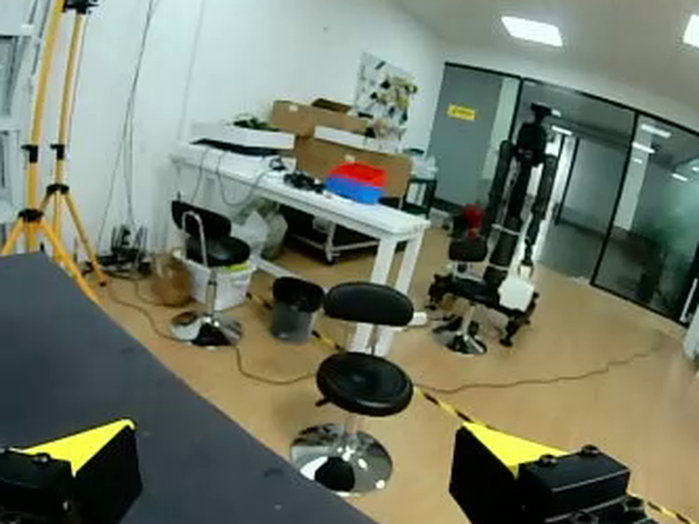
deeper object, the point at (420, 464) vs the point at (156, 95)	the point at (156, 95)
d_depth(the point at (660, 260), the point at (217, 95))	1.35 m
far object the point at (206, 260) vs the point at (651, 145)	the point at (651, 145)
camera-to-point at (330, 202) distance	1.97 m
the point at (660, 260) → the point at (330, 202) length	4.20 m
the point at (206, 260)–the point at (217, 95) distance	1.51 m
